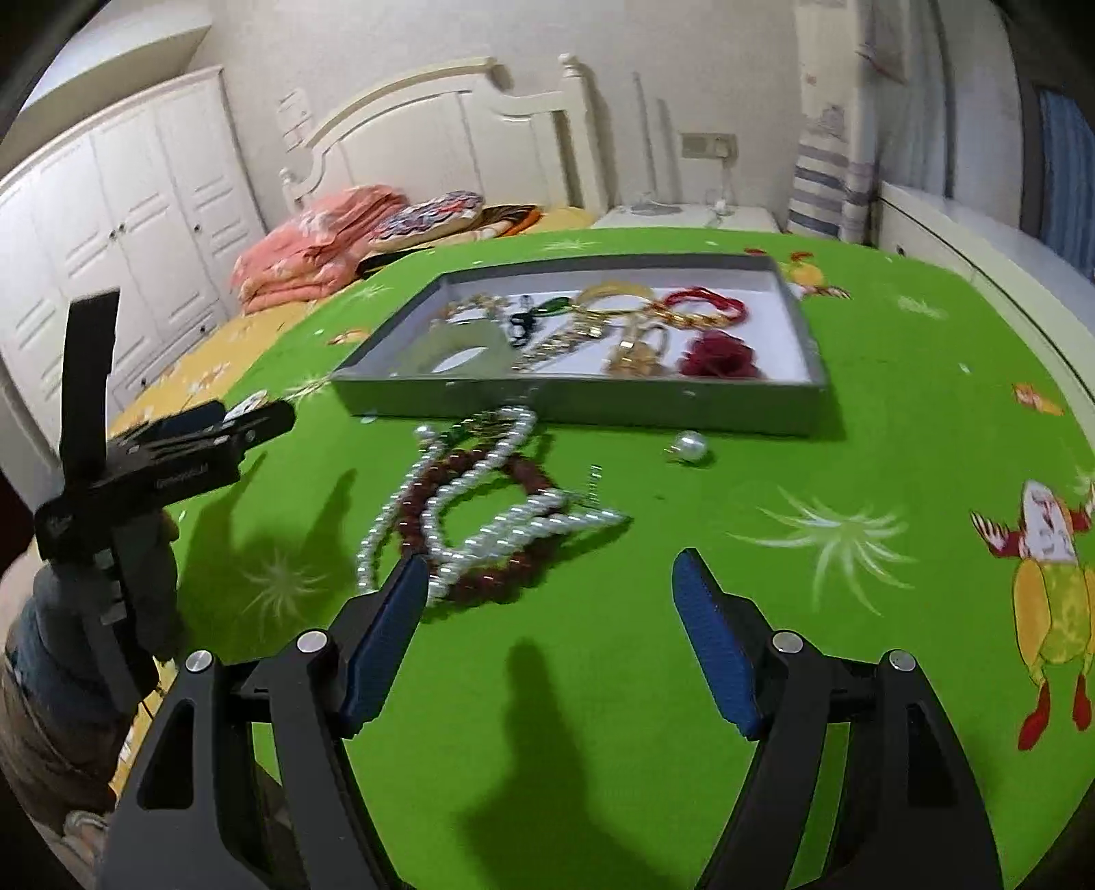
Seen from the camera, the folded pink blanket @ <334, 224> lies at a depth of 1154 millimetres.
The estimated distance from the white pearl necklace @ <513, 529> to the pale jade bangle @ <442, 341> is 186 millimetres.
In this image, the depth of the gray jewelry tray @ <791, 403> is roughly 169 millimetres.
